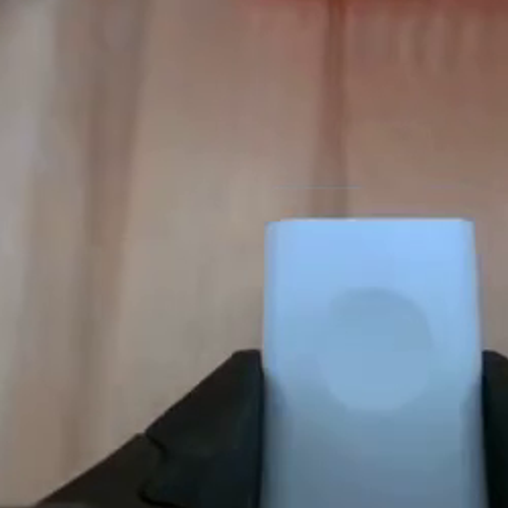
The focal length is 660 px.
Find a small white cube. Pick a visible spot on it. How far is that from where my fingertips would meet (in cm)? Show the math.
Where the fingertips would meet: at (362, 379), depth ~ 10.9 cm
Small white cube: at (370, 352), depth ~ 9.7 cm
Forward = object depth - fingertip depth = 9.7 - 10.9 = -1.2 cm
Right of the fingertips ~ 0.0 cm
Down from the fingertips ~ -0.6 cm
Distance = sqrt(forward**2 + right**2 + down**2) = sqrt((-1.2)**2 + 0.0**2 + (-0.6)**2) = 1.3 cm
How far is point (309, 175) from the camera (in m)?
0.142
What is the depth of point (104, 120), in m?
0.151
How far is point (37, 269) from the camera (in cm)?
14.1
